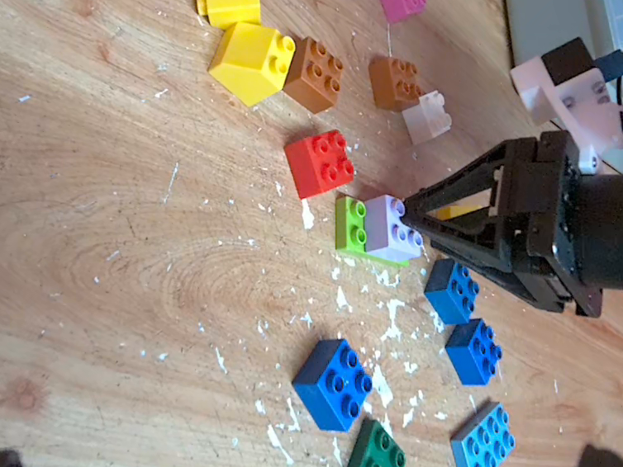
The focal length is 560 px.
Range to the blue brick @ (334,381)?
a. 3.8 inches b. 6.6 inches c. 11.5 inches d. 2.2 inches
c.
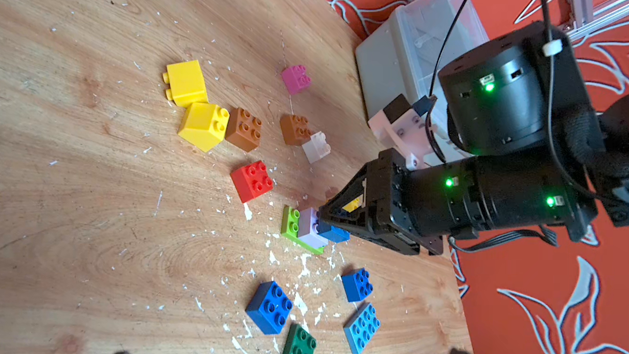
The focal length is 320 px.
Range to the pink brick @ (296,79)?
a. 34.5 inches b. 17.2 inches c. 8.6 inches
b.
